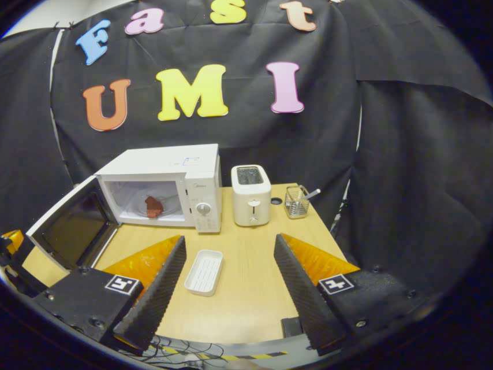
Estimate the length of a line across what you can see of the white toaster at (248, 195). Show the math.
Real span ~ 11.6 cm
Opposite edges: (233, 196), (271, 194)
Span in the image = sqrt((271 - 233)**2 + (196 - 194)**2) = 38 px
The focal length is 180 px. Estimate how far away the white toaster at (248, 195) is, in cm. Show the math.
Depth = focal length * real span / span in the image = 180 * 11.6 / 38 = 54.9 cm
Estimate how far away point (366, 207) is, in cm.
78.1
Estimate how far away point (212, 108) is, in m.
0.874
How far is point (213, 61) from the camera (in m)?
0.785
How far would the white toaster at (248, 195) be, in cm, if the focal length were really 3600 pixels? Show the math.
Depth = focal length * real span / span in the image = 3600 * 11.6 / 38 = 1098.9 cm
